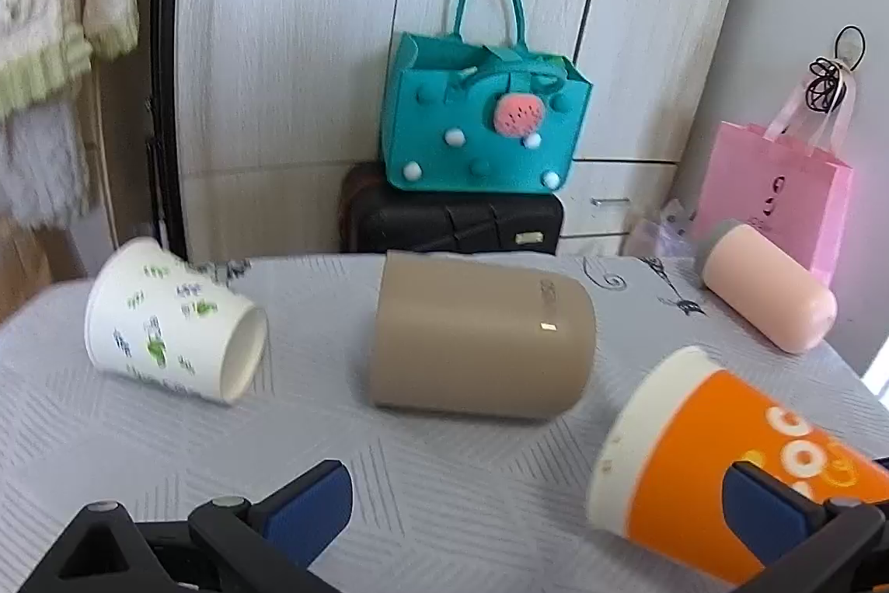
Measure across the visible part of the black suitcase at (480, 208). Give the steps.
True size ~ 35.6 cm
Endpoints: (339, 207), (562, 209)
Size in pixels = sqrt((562 - 339)**2 + (209 - 207)**2) = 223 px
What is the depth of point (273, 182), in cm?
89.8
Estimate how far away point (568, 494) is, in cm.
27.2
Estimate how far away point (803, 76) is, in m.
0.883
